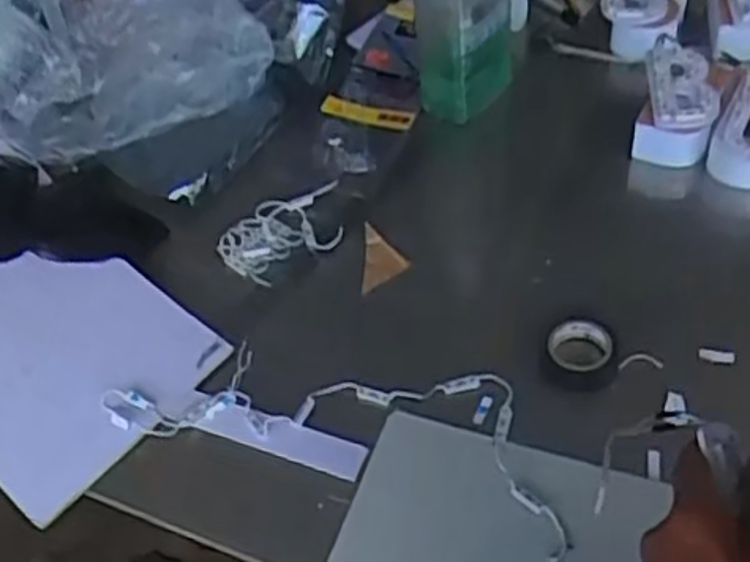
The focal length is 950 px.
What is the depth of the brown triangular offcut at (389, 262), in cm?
83.3
